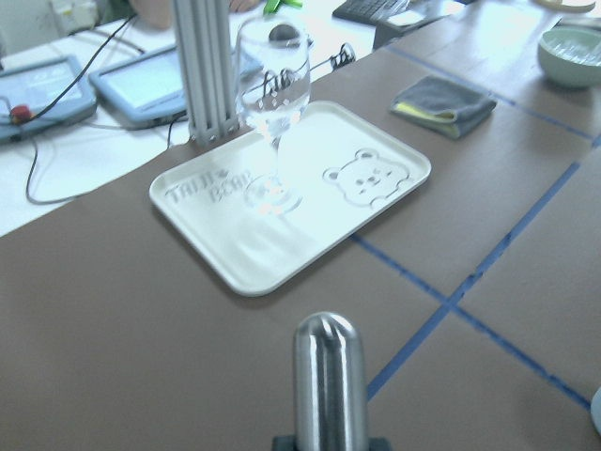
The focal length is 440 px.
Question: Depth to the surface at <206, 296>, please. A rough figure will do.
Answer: That's 0.43 m.

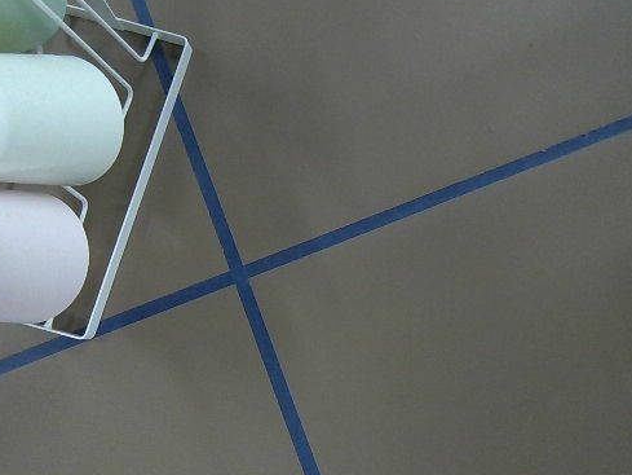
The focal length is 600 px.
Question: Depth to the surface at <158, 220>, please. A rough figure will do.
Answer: That's 0.43 m.

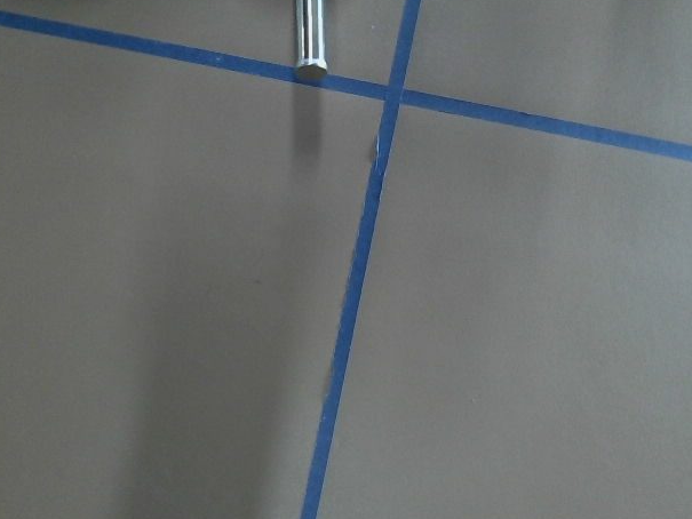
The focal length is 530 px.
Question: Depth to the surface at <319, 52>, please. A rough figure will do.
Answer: That's 0.29 m.

